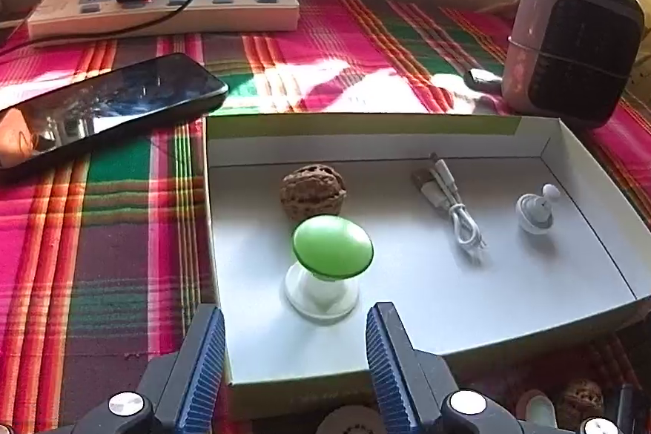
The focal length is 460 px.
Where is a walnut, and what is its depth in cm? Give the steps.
Location: (316, 188)
Edges: (280, 198), (344, 185)
Size in pixels = sqrt((344 - 280)^2 + (198 - 185)^2) = 65 px
True size: about 3.1 cm
Depth = focal length * true size / size in pixels = 460 * 3.1 / 65 = 21.9 cm
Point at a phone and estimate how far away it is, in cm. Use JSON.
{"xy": [69, 122], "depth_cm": 25.8}
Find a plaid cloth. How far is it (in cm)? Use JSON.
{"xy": [19, 303], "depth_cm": 17.8}
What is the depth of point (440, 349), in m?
0.18
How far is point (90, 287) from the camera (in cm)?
19.1
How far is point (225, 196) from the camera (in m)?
0.24
